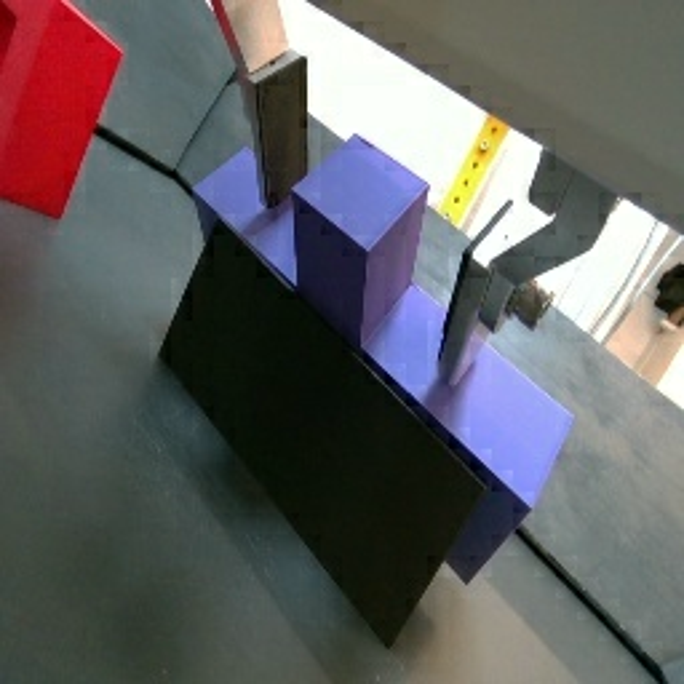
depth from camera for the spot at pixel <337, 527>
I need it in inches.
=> The camera is 5.4 in from the spot at pixel <337, 527>.
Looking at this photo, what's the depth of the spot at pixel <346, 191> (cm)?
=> About 12.6 cm from the camera.
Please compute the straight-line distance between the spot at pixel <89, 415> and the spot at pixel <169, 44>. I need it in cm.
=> Around 46.8 cm.
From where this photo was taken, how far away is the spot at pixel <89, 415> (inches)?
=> About 4.6 in.
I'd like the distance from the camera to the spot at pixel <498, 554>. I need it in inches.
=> About 10.3 in from the camera.
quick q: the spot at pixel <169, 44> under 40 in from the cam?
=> yes
